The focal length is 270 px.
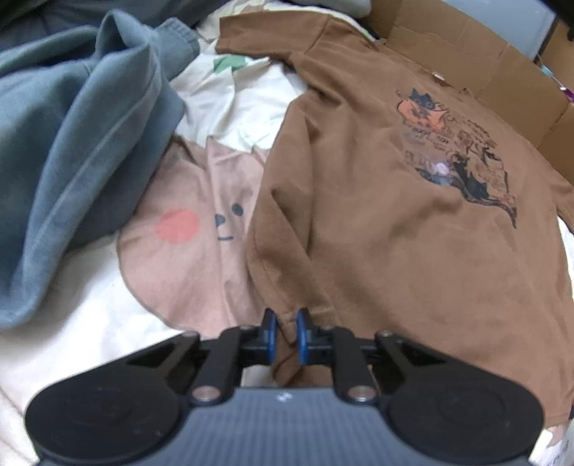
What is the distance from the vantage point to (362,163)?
240mm

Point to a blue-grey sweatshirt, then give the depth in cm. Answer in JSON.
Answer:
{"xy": [79, 151], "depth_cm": 13.0}

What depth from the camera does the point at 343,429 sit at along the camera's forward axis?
0.046 metres

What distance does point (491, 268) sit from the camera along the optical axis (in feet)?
0.686

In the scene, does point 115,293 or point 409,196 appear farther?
point 409,196

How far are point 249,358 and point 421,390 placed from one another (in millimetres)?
62

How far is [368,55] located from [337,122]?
0.813ft

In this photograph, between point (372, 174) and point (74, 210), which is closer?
point (74, 210)

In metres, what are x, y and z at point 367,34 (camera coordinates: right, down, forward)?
(0.197, -0.507, 0.452)

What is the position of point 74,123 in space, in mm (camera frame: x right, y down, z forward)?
(-140, -84, 120)

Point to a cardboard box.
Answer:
[502,72]

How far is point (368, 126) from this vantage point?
0.270m

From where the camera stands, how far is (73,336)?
13.6 centimetres

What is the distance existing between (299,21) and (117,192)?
0.435m

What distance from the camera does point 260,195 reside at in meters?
0.181

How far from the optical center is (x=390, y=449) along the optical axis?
0.126 ft

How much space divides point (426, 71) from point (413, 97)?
171mm

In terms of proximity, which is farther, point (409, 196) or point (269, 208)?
point (409, 196)

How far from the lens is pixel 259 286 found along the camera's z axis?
0.496 feet
